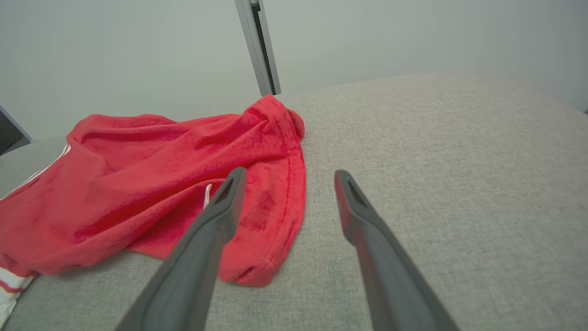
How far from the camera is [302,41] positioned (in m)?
0.579

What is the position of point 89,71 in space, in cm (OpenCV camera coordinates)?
(-61.0, -27.9, 64.8)

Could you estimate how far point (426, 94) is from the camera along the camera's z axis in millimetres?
293

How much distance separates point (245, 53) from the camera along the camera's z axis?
60.2 cm

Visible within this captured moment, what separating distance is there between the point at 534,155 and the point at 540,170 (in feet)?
0.066

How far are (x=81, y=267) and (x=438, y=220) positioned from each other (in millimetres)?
275

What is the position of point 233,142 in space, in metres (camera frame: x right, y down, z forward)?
(-0.054, -0.019, 0.206)

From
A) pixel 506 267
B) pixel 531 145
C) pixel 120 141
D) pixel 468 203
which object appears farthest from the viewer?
pixel 120 141

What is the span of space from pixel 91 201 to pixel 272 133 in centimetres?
16.8

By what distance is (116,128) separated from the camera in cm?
27.8

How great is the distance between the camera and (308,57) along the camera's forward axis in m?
0.605

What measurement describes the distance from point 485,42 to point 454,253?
2.213ft

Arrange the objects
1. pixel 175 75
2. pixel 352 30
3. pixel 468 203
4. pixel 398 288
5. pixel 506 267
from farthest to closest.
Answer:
pixel 175 75 → pixel 352 30 → pixel 468 203 → pixel 506 267 → pixel 398 288

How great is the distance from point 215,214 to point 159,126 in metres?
0.237

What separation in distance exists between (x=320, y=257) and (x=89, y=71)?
0.873m

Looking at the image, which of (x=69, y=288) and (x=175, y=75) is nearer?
(x=69, y=288)

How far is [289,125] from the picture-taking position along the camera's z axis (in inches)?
8.63

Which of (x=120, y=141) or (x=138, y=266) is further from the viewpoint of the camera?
(x=120, y=141)

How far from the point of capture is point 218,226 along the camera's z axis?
7.4 centimetres

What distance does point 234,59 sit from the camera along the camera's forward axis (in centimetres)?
61.4

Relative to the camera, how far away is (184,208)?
0.179 meters

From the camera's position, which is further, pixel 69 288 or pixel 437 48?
pixel 437 48

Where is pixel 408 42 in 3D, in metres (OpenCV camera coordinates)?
(0.297, -0.312, 0.565)
